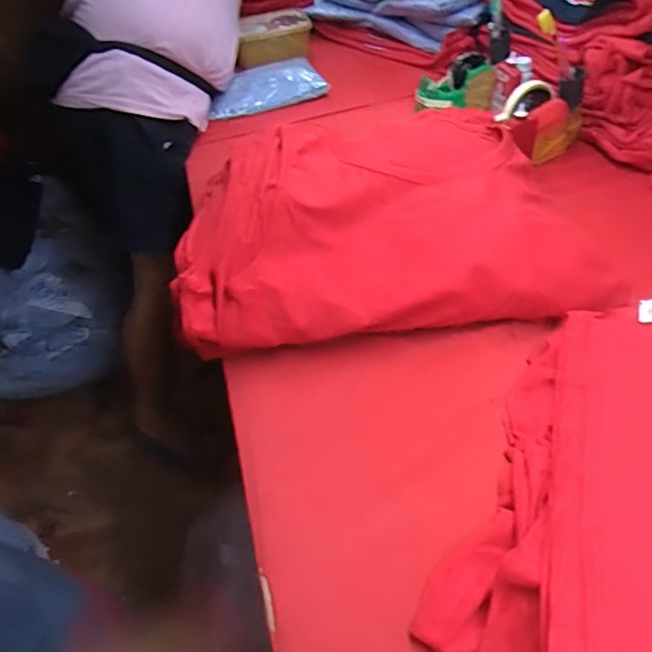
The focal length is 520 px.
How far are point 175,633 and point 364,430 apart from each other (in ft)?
2.655

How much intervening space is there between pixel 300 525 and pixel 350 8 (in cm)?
126.9

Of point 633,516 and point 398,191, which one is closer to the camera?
point 633,516

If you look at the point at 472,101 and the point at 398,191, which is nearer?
the point at 398,191

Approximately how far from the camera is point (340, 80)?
118.3 centimetres

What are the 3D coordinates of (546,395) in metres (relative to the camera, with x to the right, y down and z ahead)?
(0.224, 0.071, 0.528)

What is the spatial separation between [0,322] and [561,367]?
55.91 inches

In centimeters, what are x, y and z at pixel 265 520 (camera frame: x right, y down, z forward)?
(-5.8, 18.5, 49.5)

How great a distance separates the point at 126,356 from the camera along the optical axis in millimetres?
1475

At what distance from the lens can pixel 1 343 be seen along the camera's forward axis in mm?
1448

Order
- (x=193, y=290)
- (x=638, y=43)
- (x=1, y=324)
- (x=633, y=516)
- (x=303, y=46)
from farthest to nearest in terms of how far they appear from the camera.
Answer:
(x=1, y=324), (x=303, y=46), (x=638, y=43), (x=193, y=290), (x=633, y=516)

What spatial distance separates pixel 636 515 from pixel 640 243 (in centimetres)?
38.9

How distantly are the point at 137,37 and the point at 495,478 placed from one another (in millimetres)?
903

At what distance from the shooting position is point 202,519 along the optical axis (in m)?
1.204

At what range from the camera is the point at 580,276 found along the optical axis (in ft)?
1.977

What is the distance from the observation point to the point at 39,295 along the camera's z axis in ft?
4.734

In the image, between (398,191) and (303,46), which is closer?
(398,191)

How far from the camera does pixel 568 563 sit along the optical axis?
375mm

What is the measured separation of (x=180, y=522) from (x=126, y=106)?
1061mm

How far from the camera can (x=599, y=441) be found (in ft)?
1.502

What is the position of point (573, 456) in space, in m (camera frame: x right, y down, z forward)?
(0.218, 0.115, 0.458)

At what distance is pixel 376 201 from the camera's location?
0.638 metres

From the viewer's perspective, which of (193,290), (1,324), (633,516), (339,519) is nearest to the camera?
(633,516)
